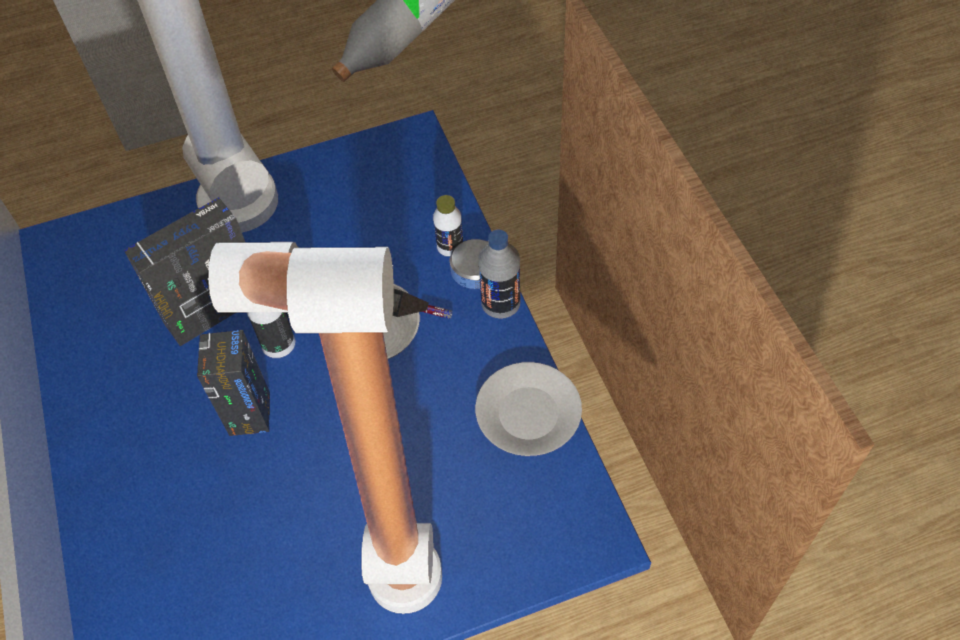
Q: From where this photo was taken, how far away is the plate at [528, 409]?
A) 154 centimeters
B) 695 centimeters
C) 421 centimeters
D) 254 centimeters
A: A
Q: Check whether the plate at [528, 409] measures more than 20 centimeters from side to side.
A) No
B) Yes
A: A
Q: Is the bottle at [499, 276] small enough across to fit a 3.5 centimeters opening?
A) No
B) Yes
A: A
